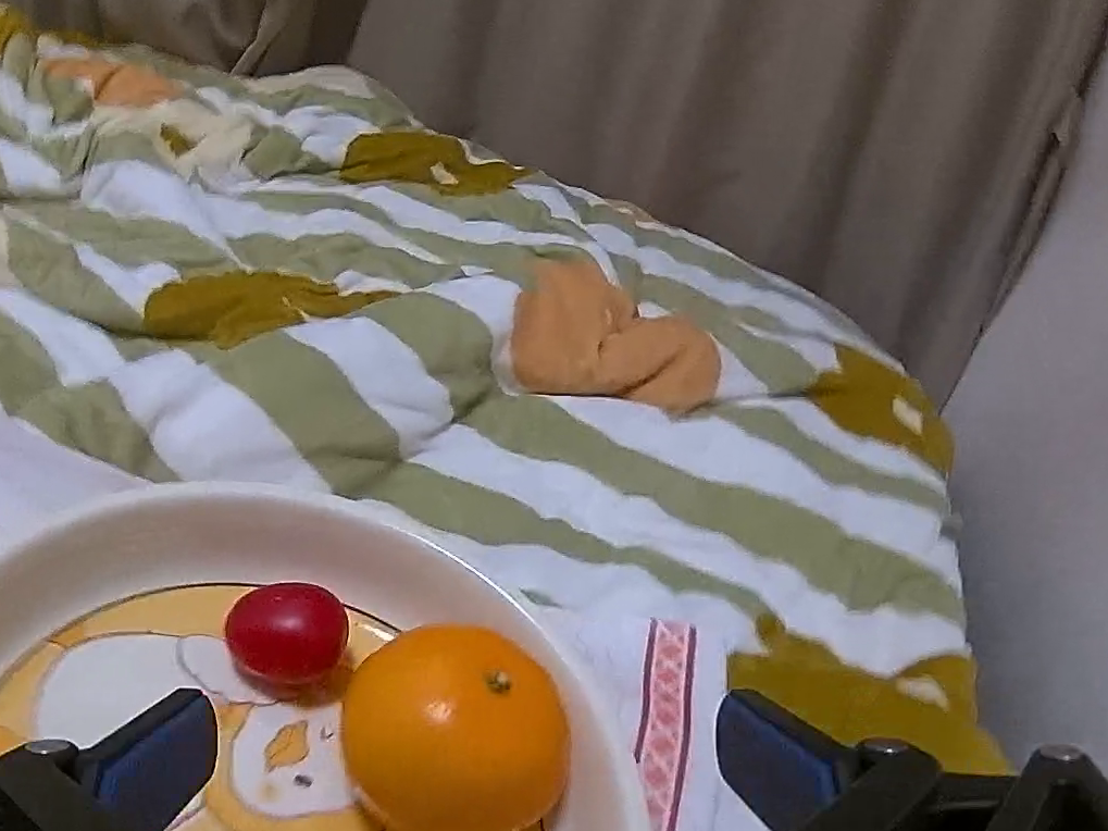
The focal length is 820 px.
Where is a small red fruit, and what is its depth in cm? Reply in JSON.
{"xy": [287, 631], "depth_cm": 21.9}
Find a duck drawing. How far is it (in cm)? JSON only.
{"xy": [286, 783], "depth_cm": 20.7}
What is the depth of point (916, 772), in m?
0.080
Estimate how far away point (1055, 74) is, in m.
0.783
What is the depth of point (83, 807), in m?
0.075
